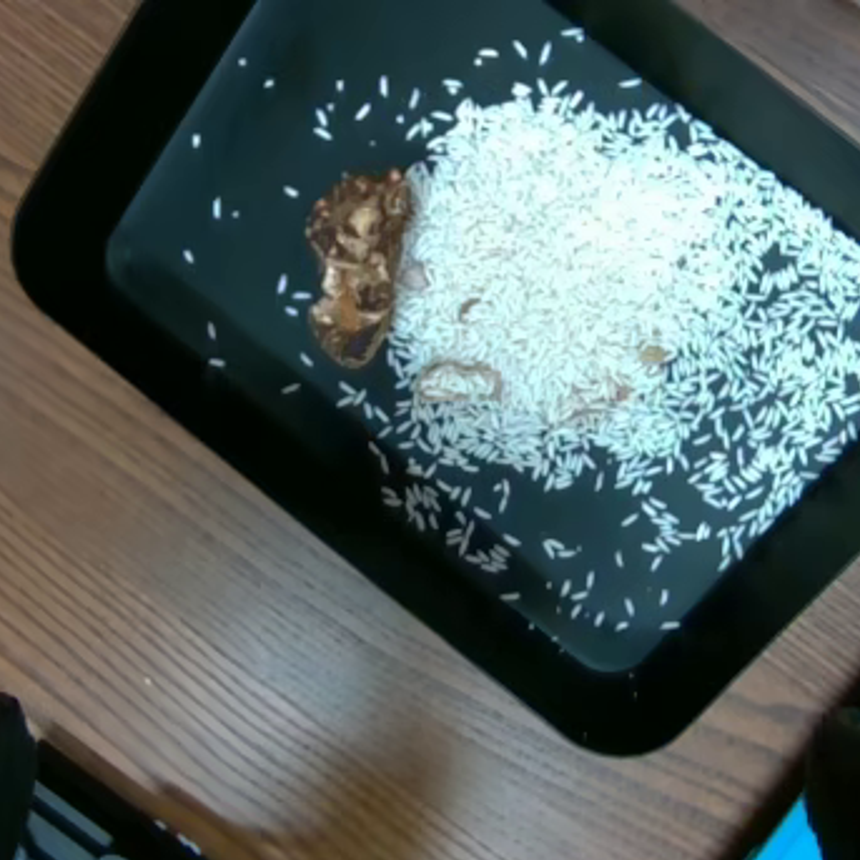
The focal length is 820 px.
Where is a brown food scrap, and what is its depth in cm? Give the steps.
Location: (362, 211)
Edge pixels: (333, 359), (368, 177)
Size in the image = √((368 - 333)² + (359 - 177)²) = 185 px
Actual size ≈ 5.9 cm
Distance = focal length × actual size / size in the image = 820 × 5.9 / 185 = 26.2 cm
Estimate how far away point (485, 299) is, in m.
0.274
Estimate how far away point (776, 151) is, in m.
0.243
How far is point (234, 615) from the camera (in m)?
0.319
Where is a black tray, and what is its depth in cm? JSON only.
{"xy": [618, 688], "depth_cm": 28.8}
